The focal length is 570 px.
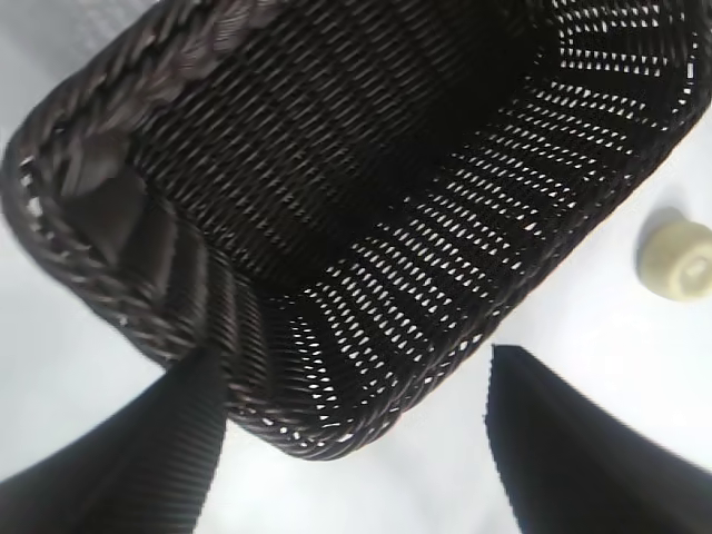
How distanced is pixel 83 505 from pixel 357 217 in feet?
0.89

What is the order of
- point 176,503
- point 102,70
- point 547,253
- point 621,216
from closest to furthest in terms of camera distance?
point 176,503, point 102,70, point 547,253, point 621,216

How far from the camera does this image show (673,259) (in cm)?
42.7

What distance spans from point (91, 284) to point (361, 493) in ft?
0.92

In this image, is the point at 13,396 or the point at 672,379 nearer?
the point at 13,396

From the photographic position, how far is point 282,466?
371 millimetres

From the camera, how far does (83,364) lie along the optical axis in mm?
303

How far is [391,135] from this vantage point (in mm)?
322

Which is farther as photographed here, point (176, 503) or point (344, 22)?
point (344, 22)

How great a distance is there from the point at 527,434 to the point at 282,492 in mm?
317

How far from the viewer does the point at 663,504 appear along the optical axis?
0.216 feet

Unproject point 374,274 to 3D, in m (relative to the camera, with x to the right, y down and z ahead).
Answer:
(0.006, 0.013, 0.316)

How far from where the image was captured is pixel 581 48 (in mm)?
333

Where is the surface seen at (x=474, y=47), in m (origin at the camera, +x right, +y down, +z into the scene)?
(0.063, -0.115, 0.326)

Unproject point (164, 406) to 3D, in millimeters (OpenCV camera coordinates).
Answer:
(-31, 24, 90)

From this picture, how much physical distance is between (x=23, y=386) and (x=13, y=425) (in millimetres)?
23

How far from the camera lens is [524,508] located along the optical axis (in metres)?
0.10

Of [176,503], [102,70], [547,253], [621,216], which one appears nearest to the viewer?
[176,503]

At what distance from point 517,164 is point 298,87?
0.13 meters

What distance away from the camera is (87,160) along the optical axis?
19.7cm

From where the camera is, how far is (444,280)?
29.0 cm

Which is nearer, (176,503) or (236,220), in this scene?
(176,503)

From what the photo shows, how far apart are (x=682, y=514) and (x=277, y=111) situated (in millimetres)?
262
